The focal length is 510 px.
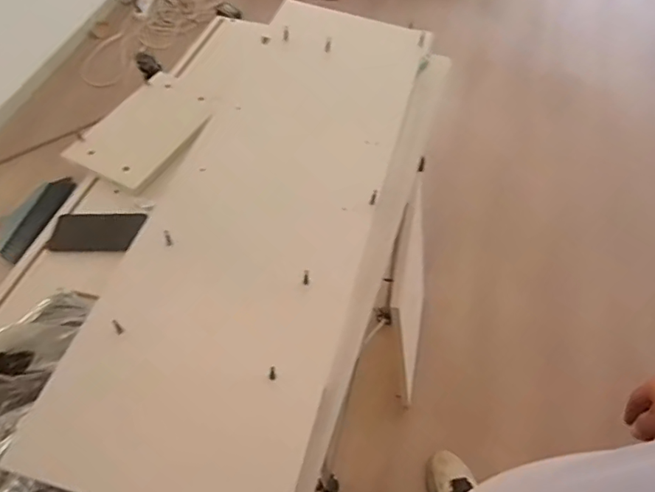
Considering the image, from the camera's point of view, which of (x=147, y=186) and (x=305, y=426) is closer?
(x=305, y=426)

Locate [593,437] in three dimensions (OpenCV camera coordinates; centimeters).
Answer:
(97.4, 70.3, 187.2)

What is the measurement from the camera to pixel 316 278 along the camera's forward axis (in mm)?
785

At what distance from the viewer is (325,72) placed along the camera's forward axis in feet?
3.561

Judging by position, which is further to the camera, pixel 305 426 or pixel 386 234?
pixel 386 234

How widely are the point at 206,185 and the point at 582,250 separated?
1608mm

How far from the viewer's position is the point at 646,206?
6.233 feet

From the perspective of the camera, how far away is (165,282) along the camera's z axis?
0.747 metres

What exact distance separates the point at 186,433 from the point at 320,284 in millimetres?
279

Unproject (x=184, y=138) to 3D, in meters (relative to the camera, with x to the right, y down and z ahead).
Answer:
(-0.283, -0.213, 1.015)

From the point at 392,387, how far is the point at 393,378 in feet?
0.087

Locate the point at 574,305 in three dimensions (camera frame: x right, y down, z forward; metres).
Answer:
(0.940, 0.225, 1.946)

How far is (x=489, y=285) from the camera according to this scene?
1.875m

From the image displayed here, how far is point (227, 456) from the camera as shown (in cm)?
63.9

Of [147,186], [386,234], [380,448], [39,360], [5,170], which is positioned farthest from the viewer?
[5,170]

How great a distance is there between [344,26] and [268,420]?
822 mm

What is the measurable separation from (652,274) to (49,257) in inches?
77.50

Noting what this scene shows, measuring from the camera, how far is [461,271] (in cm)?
183.1

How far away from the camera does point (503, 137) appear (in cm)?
200.6

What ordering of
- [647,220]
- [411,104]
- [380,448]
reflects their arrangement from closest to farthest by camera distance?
1. [411,104]
2. [380,448]
3. [647,220]

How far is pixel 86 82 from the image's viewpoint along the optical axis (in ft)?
8.547

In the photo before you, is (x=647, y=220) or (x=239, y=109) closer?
(x=239, y=109)

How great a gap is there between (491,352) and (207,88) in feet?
4.454
